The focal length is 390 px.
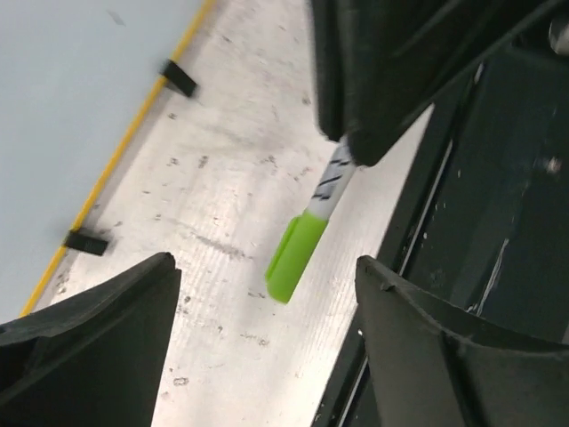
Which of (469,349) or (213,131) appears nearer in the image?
(469,349)

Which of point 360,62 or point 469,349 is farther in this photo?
point 360,62

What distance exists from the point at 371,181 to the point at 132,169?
19.3 cm

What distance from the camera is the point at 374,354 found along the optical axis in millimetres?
117

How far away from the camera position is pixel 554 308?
30.8 cm

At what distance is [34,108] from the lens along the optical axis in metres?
0.23

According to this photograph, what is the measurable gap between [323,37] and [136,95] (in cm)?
19.7

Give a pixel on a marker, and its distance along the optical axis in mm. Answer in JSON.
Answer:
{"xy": [307, 237], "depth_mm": 151}

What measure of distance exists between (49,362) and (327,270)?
0.832 feet

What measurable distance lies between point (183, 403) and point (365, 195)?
8.66 inches

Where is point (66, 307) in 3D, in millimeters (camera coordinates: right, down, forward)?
(-52, 22, 89)

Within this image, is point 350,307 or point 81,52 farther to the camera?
point 350,307

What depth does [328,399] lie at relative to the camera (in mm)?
303

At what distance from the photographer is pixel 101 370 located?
3.36 inches

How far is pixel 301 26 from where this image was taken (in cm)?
31.6

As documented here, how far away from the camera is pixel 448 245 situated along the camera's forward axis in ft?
1.02

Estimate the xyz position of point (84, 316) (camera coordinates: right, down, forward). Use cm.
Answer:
(-4.4, 2.3, 8.3)

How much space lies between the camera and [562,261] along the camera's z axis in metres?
0.31
